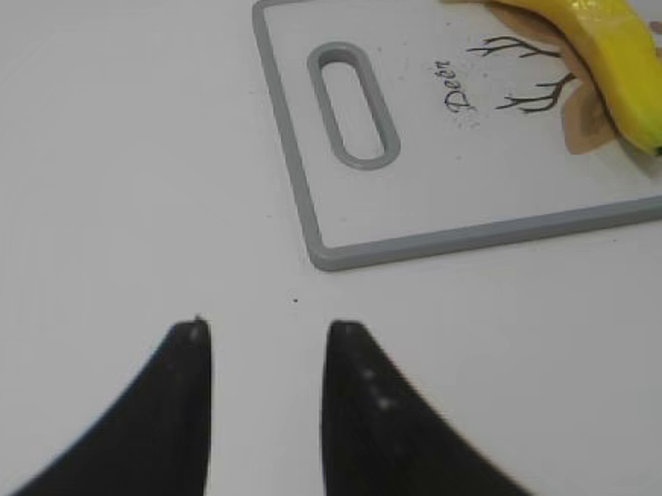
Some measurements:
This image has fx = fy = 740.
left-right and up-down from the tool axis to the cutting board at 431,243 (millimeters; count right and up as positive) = (90, -97)
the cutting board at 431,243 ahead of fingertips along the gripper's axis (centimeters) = 26
